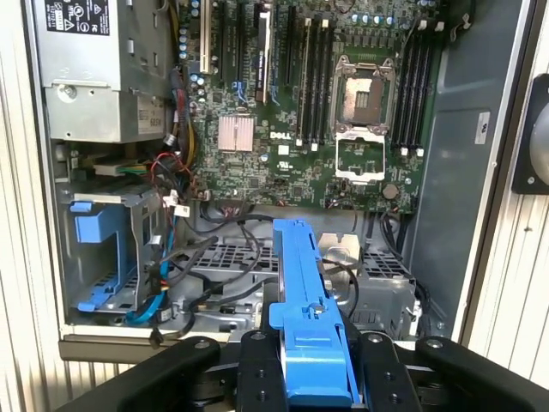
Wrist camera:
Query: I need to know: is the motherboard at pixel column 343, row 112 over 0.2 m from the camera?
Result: yes
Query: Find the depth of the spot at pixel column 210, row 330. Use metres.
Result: ~0.363 m
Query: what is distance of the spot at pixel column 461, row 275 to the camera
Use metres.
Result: ~0.342 m
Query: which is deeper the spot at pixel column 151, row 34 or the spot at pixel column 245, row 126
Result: the spot at pixel column 245, row 126
